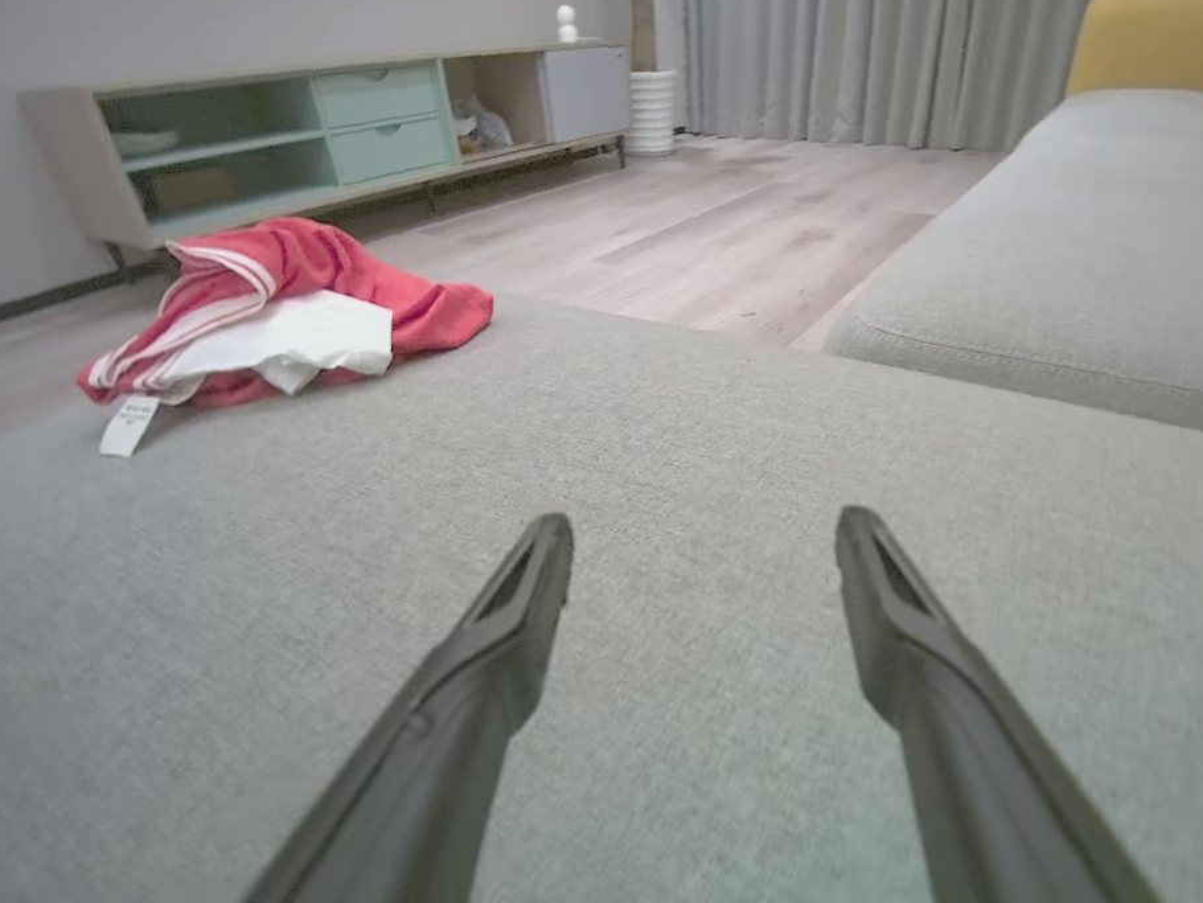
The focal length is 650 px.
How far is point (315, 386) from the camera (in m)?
0.371
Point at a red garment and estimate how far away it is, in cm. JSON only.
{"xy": [290, 257], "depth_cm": 37.1}
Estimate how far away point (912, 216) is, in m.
2.175
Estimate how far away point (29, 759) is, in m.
0.188
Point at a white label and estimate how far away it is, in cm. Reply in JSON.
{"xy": [126, 429], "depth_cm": 32.9}
